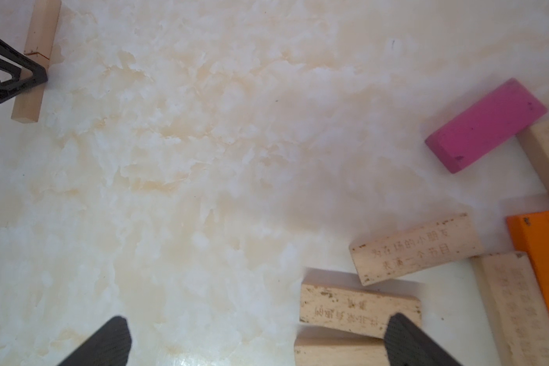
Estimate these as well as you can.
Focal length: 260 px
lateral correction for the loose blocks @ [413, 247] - Right.
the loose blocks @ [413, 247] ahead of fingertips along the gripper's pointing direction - 7 cm.
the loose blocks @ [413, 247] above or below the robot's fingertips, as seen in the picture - Above.
